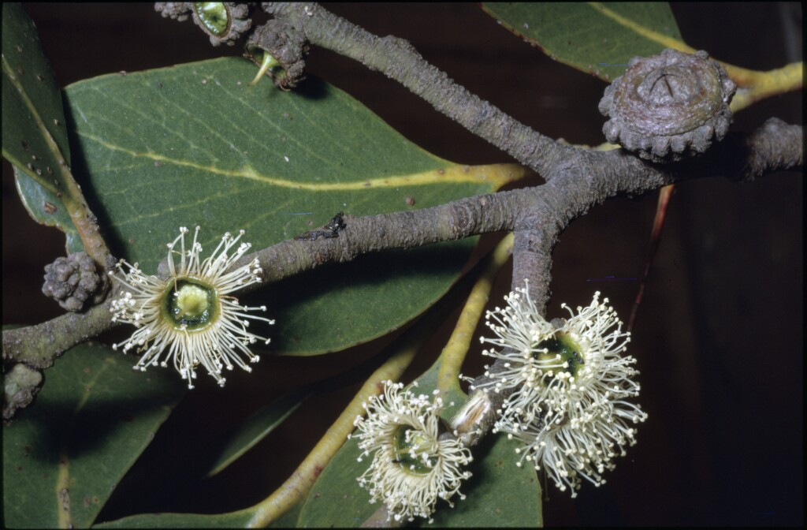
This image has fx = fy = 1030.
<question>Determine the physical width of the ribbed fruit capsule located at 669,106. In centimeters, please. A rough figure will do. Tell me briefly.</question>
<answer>Maybe 2 centimeters.</answer>
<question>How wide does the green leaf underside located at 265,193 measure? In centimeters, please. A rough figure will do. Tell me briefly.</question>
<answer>Best guess: 4 centimeters.</answer>
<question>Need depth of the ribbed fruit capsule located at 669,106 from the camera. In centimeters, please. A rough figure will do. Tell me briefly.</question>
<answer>About 15 centimeters from the camera.</answer>
